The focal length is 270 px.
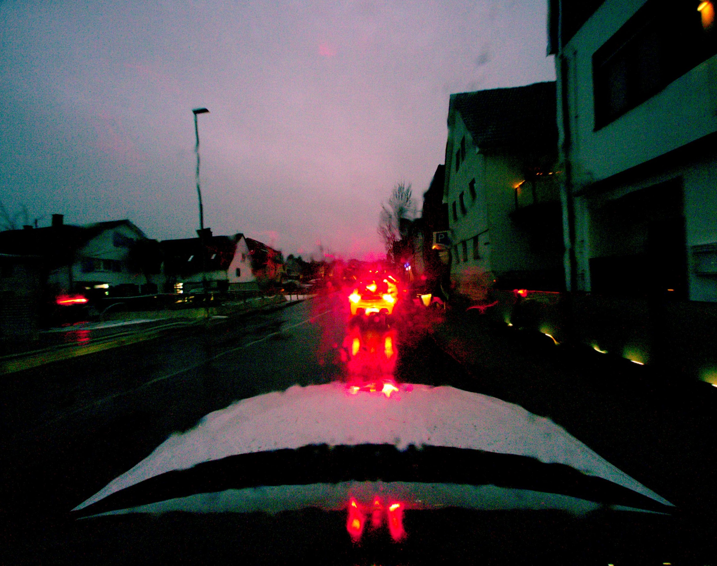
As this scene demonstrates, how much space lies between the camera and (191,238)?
141ft

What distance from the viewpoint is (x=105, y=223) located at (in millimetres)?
24853

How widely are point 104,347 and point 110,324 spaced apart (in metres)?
5.18

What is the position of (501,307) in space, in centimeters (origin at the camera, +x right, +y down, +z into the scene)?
(341, 64, 662)

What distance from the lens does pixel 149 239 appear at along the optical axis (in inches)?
1057

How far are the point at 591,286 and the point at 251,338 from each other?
8845 millimetres

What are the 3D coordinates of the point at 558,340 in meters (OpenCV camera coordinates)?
(3.48, 1.03, 4.78)

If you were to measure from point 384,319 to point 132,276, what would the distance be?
27.6 meters

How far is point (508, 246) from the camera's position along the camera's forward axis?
39.2ft

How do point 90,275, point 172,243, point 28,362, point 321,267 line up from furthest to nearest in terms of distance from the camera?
point 172,243
point 321,267
point 90,275
point 28,362

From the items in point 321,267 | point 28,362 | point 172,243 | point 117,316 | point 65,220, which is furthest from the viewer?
point 172,243

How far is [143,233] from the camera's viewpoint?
86.7 feet

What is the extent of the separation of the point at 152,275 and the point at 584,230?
112 feet

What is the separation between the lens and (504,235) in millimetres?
11976

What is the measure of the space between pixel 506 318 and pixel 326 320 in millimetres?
6501

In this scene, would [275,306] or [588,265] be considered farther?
[275,306]

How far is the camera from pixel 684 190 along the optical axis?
4593 mm

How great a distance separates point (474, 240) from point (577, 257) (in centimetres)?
772

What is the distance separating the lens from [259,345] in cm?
670

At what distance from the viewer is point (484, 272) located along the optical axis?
512 inches

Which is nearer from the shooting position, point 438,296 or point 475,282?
point 438,296

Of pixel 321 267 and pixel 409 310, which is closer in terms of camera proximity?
pixel 409 310

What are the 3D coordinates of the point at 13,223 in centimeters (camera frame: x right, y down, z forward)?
(-1513, -248, 1161)
